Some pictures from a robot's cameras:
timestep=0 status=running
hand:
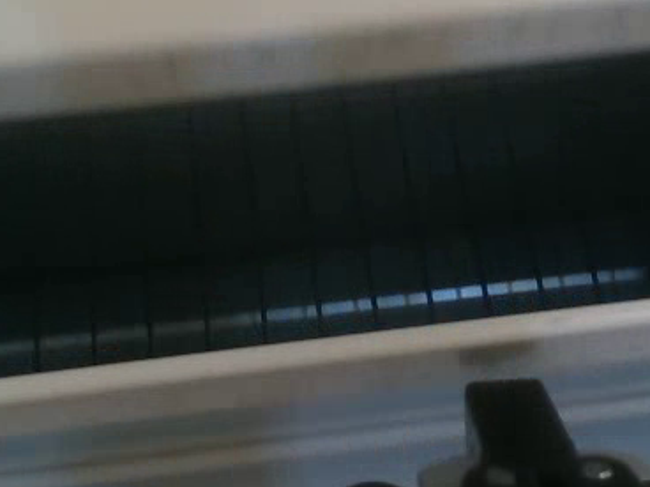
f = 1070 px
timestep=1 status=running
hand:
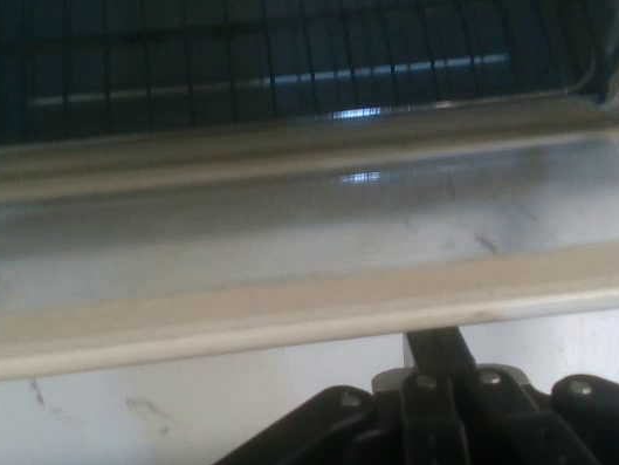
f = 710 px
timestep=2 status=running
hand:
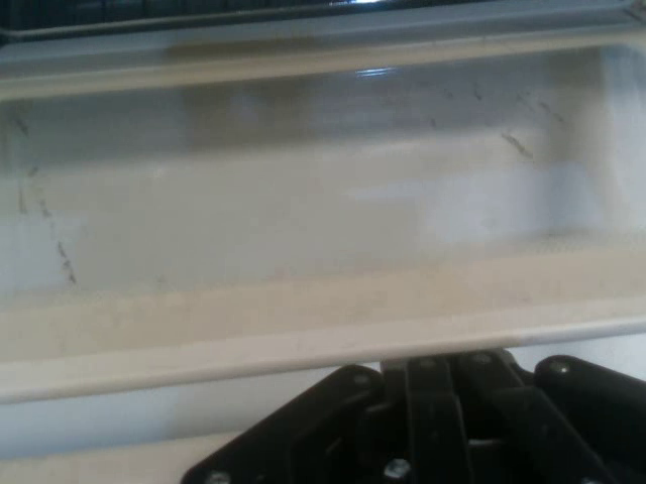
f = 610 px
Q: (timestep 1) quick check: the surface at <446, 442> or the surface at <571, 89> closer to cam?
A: surface at <446, 442>
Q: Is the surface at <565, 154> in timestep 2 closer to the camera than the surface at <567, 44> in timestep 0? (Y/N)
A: N.
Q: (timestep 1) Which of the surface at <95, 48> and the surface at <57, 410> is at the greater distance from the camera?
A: surface at <95, 48>
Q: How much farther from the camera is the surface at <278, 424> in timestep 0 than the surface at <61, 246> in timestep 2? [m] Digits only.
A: 0.110
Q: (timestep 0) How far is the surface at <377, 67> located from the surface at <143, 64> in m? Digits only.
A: 0.042
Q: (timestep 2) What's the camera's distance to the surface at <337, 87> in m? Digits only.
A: 0.367
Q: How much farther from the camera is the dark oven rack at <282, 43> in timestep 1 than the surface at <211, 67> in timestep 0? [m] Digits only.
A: 0.248
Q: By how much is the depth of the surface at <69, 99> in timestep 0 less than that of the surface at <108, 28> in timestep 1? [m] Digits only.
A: 0.246
